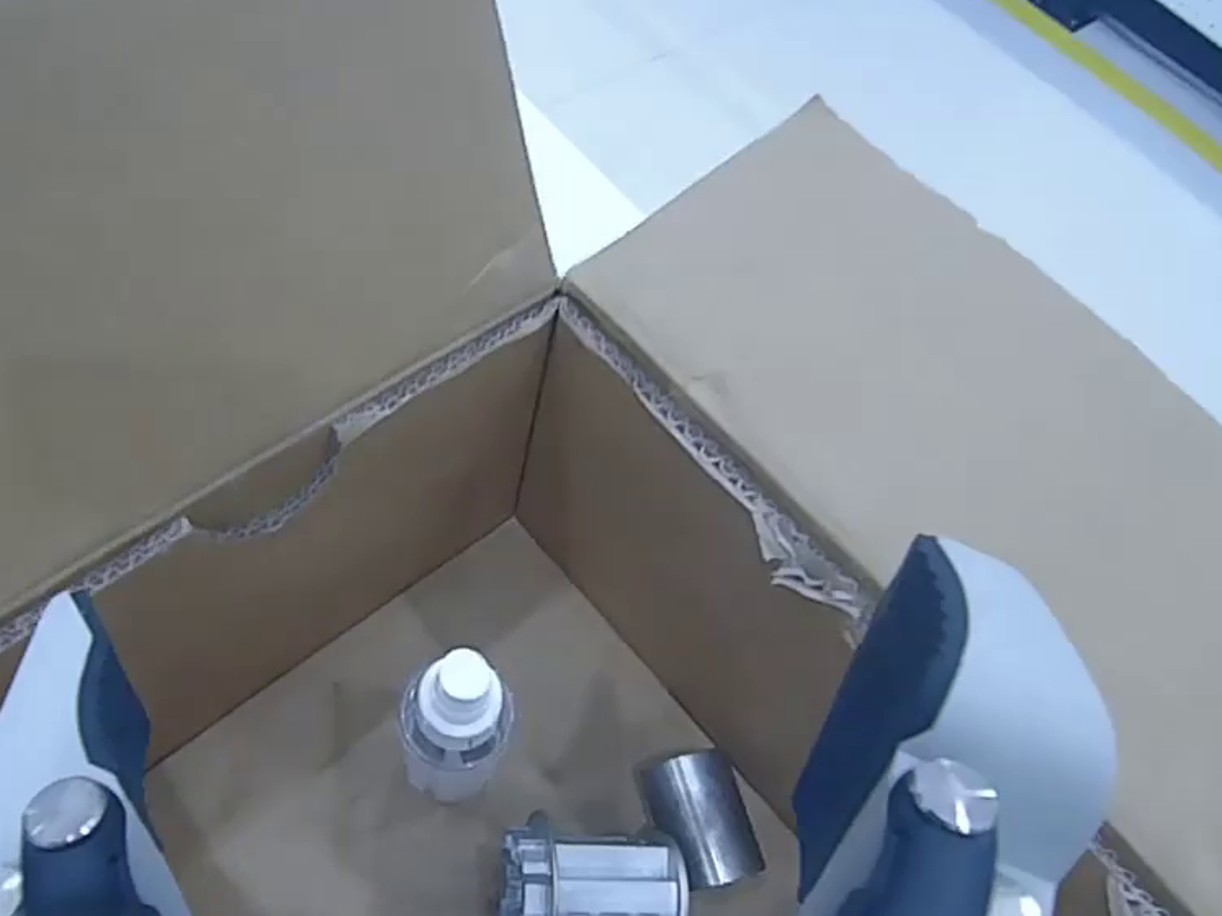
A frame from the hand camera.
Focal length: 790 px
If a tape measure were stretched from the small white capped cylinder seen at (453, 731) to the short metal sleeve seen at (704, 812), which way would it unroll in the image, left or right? right
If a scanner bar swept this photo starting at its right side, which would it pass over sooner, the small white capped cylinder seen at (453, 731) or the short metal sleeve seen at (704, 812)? the short metal sleeve
